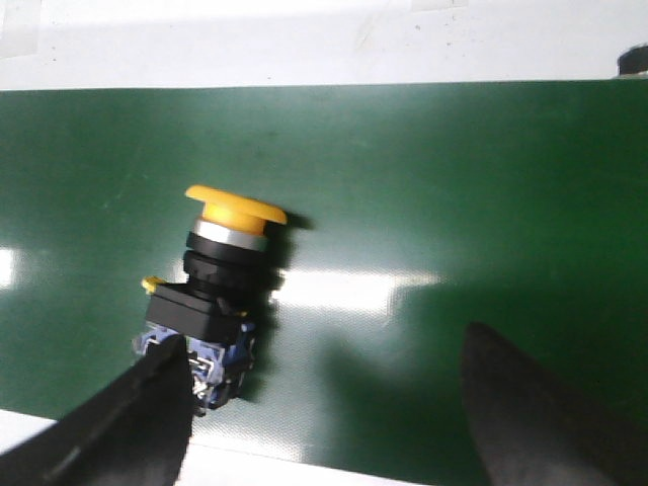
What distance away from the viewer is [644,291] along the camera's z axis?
172mm

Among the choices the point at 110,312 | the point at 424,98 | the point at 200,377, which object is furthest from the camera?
the point at 110,312

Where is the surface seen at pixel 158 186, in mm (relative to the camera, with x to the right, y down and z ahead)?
(-73, -20, 225)

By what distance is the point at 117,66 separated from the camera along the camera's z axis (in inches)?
12.82

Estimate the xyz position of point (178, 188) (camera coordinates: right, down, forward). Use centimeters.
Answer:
(-6.3, -1.9, 22.2)

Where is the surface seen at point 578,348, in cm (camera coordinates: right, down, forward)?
(9.0, 4.1, 17.5)

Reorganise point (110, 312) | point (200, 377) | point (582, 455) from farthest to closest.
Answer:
point (110, 312) → point (200, 377) → point (582, 455)

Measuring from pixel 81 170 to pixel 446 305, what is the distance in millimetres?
176

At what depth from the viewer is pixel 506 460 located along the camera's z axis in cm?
9.2

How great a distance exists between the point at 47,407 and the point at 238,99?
15.9 centimetres

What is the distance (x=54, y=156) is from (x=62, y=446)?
0.203 metres

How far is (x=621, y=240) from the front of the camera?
176mm

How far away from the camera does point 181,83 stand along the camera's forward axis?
313 mm

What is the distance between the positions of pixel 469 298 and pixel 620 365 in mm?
53

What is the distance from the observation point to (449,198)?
19.3 cm

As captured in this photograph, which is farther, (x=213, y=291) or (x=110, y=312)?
(x=110, y=312)

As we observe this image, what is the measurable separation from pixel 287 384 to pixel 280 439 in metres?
0.021

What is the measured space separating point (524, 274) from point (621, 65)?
4.39 inches

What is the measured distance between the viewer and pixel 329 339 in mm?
196

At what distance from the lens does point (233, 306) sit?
186 millimetres

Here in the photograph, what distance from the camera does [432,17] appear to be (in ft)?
0.915

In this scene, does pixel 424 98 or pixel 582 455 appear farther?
pixel 424 98

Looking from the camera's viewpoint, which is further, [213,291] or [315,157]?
[315,157]
